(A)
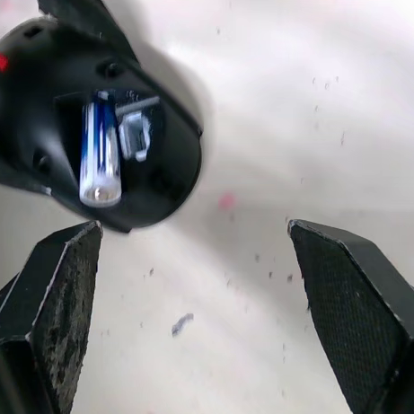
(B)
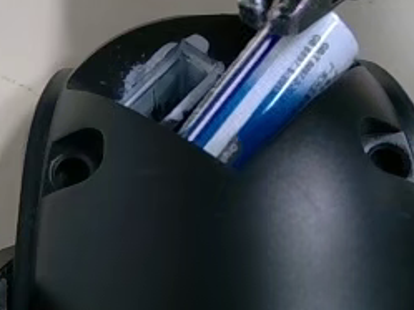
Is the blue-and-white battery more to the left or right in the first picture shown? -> left
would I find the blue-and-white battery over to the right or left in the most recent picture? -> right
